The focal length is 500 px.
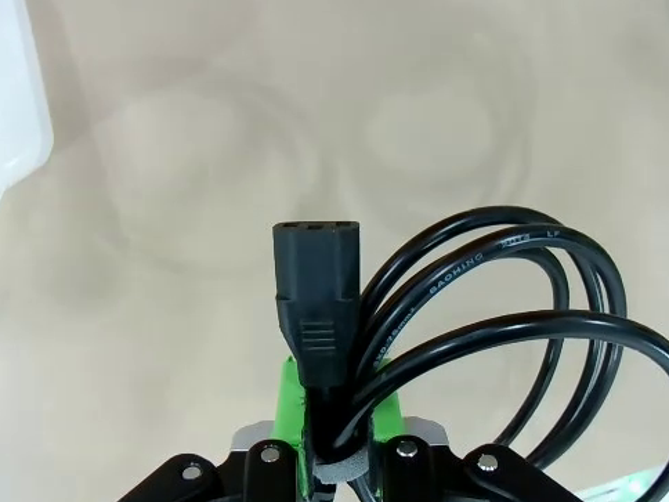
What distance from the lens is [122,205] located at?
299mm

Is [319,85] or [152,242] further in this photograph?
[152,242]

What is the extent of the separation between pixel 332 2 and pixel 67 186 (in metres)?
0.20

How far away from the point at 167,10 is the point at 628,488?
786mm

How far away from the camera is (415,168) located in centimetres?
29.9

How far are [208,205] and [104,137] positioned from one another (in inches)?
3.15

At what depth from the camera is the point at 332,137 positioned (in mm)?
292

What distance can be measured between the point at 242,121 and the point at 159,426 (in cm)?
23.3

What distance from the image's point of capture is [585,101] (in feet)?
0.95

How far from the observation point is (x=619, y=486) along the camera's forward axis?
23.01 inches

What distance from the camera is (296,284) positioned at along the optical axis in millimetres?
124

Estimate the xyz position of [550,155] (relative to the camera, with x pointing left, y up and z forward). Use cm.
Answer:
(-13.9, 6.2, 29.9)

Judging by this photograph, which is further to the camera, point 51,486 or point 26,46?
point 51,486

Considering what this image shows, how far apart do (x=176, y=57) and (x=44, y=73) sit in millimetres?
92

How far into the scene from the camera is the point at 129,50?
0.27 meters

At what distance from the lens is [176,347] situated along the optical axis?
0.33m

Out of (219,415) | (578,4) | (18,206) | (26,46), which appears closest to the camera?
(26,46)

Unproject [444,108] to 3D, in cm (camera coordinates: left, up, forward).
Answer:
(-6.6, 8.6, 28.8)

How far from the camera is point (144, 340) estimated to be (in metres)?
0.33

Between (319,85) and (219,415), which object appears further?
(219,415)

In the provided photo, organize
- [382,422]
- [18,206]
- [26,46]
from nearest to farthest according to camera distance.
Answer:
[382,422] → [26,46] → [18,206]

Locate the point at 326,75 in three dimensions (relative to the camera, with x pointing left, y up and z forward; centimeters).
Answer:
(0.5, 10.2, 28.1)
